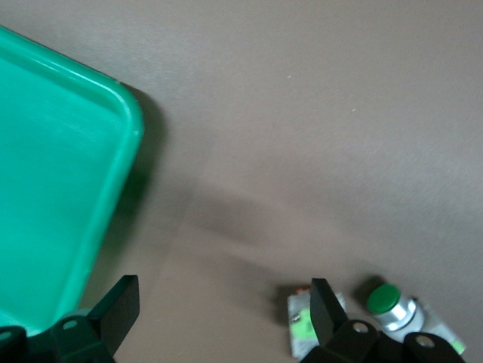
in my own camera frame should I move up or down so I'm pointing straight at the bright green plastic tray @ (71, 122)
Reply in plain English.
=> Looks like up.
By how much, and which way, is the bright green plastic tray off to the side of the gripper? No need to be exact. Reply in plain English.
=> 114 mm left to line up with the bright green plastic tray.
Tell me how much farther the gripper must advance to line up with the bright green plastic tray. No need to be exact. Reply in plain English.
=> 54 mm in the pointing direction.
